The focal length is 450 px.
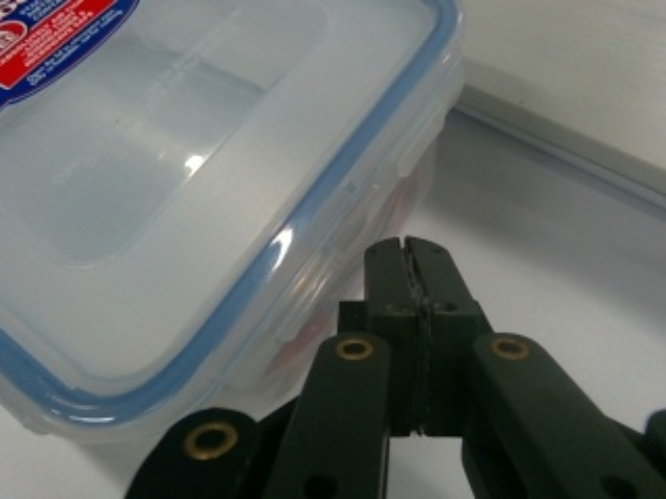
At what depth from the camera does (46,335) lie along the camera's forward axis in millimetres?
149

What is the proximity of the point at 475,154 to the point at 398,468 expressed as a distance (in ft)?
0.358

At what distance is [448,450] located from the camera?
0.396ft

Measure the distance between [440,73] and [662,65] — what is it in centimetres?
7.7

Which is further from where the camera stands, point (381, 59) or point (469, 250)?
point (381, 59)

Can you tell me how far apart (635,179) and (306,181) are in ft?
0.365

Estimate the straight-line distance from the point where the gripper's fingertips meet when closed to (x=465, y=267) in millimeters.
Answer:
42

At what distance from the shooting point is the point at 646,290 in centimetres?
13.0

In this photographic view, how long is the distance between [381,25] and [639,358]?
15.5cm

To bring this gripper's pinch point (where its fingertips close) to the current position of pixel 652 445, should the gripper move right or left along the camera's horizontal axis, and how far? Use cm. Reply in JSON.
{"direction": "right", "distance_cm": 2.3}

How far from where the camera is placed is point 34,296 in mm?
162

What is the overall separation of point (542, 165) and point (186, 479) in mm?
150

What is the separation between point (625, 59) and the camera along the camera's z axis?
0.153 metres

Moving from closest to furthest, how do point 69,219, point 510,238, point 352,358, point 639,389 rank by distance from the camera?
point 352,358
point 639,389
point 510,238
point 69,219

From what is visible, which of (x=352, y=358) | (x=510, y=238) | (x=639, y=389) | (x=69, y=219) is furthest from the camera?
(x=69, y=219)

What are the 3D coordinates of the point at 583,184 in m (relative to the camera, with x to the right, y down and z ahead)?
(0.087, -0.023, 0.150)

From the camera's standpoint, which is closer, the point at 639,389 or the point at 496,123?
the point at 639,389

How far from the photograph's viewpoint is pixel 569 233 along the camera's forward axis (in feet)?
0.469

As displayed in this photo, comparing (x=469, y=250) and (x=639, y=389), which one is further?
(x=469, y=250)

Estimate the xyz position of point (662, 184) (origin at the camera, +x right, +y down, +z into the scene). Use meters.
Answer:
(0.103, -0.021, 0.134)

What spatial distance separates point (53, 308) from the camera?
15.7 centimetres

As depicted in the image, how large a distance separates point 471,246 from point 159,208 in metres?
0.116

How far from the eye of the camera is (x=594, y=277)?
0.443ft

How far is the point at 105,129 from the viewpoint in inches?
7.72

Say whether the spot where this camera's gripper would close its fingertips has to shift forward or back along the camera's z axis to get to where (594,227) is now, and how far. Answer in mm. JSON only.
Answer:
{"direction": "forward", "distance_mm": 31}

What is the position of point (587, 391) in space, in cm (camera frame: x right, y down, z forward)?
(7.1, 4.0, 12.1)

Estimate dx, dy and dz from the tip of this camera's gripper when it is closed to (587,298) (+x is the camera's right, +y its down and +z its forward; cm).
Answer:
(6.1, 0.9, 2.1)
